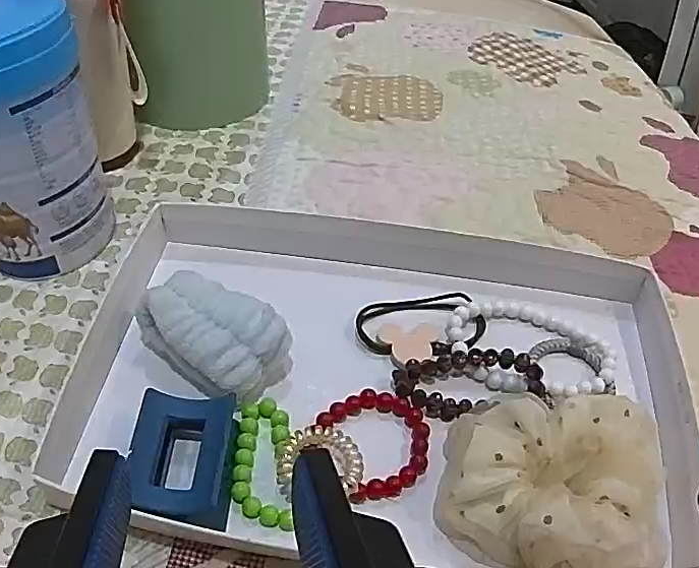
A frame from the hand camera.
What distance is the point at (x=509, y=449) from the camera at?
Options: 15.0 cm | 29.1 cm | 56.2 cm
29.1 cm

The point at (x=38, y=196) and the point at (x=276, y=40): which is further from the camera?
Options: the point at (x=38, y=196) | the point at (x=276, y=40)
the point at (x=276, y=40)

How far is the point at (x=319, y=521) from where the picture was taken?
Options: 9.4 cm | 18.9 cm
9.4 cm

